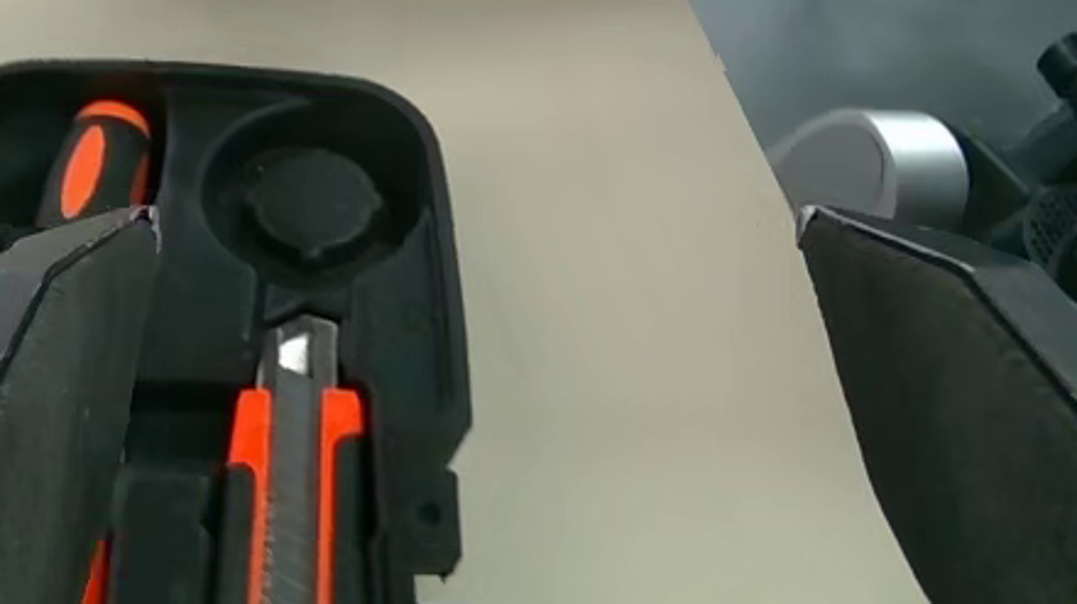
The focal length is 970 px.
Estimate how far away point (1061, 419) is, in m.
0.065
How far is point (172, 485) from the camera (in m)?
0.205
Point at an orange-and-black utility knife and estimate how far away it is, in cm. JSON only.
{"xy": [287, 512], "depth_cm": 20.6}
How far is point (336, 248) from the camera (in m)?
0.248
